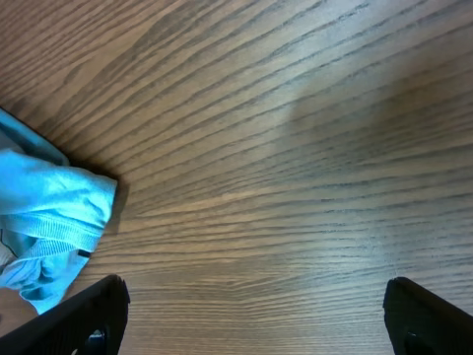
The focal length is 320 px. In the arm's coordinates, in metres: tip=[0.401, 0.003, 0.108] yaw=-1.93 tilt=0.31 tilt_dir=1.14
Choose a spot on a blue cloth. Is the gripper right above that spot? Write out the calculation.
Blue cloth: at (27, 203)
Where the gripper would land: (313, 162)
Gap right in the picture ≈ -0.212 m
Gap up in the picture ≈ -0.047 m
Picture right, in the arm's axes = (cos(yaw), sin(yaw)) = (cos(-1.93), sin(-1.93)) = (-0.352, -0.936)
Picture up, in the arm's axes = (-sin(yaw), cos(yaw)) = (0.936, -0.352)
Move = gap right × picture right + gap up × picture up = -0.212 × (-0.352, -0.936) + (-0.047) × (0.936, -0.352) = (0.031, 0.215) m
New position = tip + move = (0.401, 0.003) + (0.031, 0.215) = (0.432, 0.218) m
Distance to move = √(0.031² + 0.215²) = 0.217 m
Lined up (within 0.02 m)? 0.217 ≥ 0.02, so no
